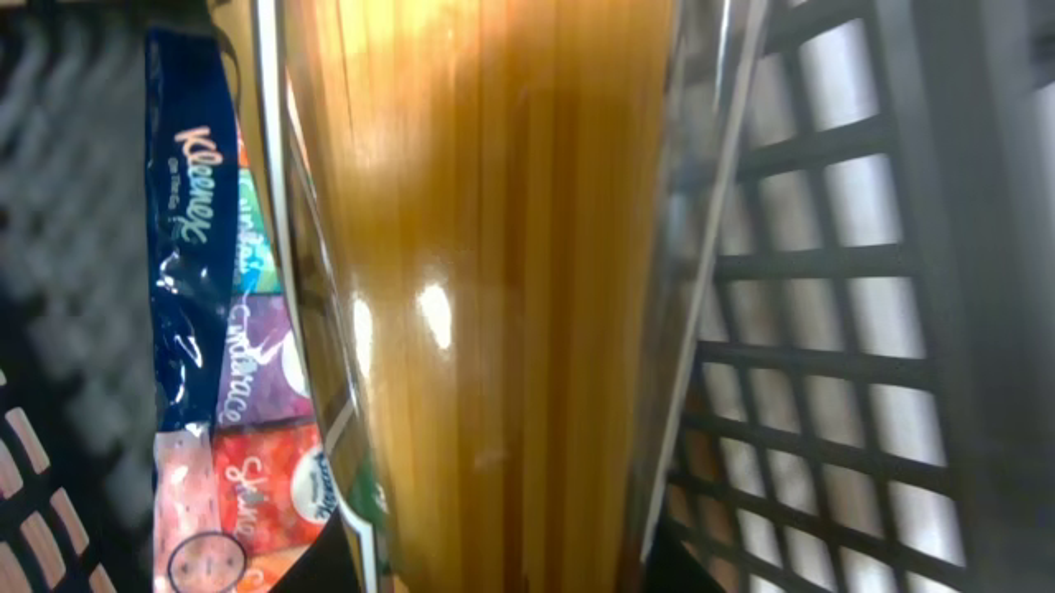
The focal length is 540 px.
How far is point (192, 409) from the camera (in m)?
0.20
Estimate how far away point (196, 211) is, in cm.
19.9
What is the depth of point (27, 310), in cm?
21.9
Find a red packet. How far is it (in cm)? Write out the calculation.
Pixel: (272, 468)
Opposite edges: (268, 432), (283, 547)
Span in the image = √((283 - 268)² + (547 - 432)²) = 116 px
Actual span ≈ 4.7 cm
Distance = focal length · actual span / span in the image = 540 · 4.7 / 116 = 21.9 cm
